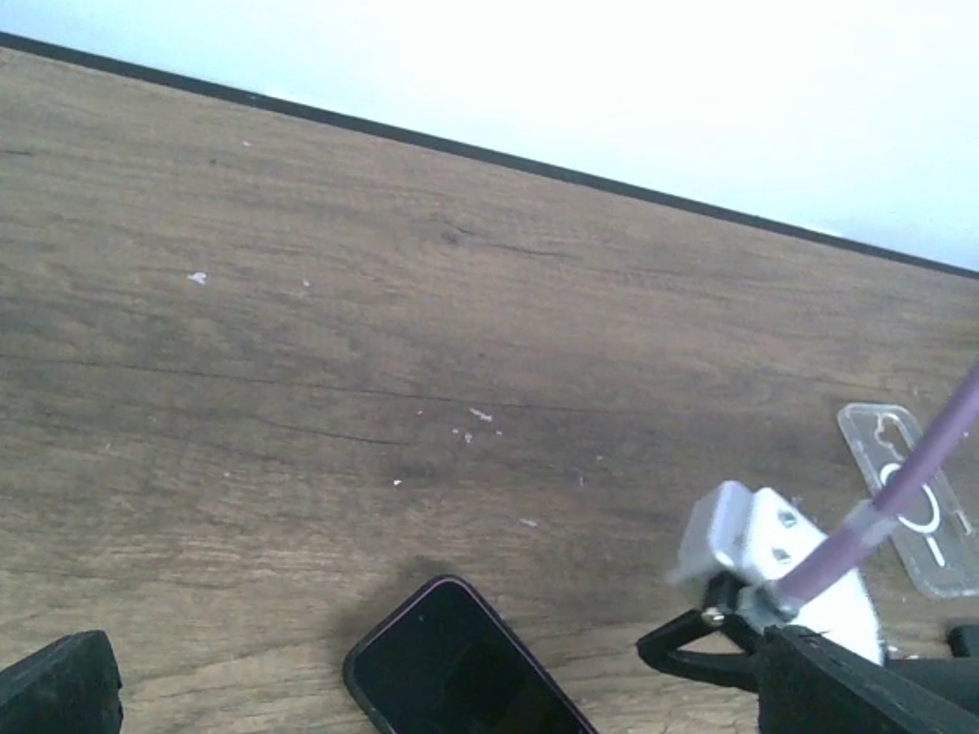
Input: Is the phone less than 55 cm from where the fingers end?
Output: yes
